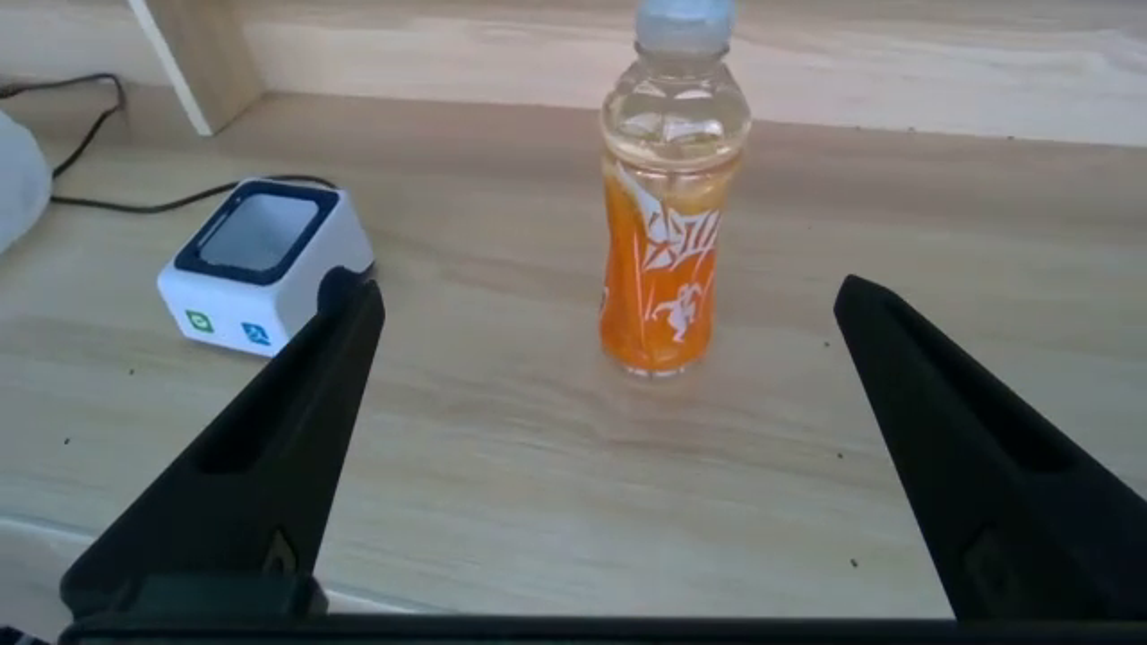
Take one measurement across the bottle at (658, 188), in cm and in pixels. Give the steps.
True size ≈ 5.4 cm
Edges: (606, 188), (728, 188)
Size in pixels = 728 − 606 = 122 px
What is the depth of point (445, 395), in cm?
37.0
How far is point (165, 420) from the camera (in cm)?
36.7
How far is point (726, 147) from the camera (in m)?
0.242
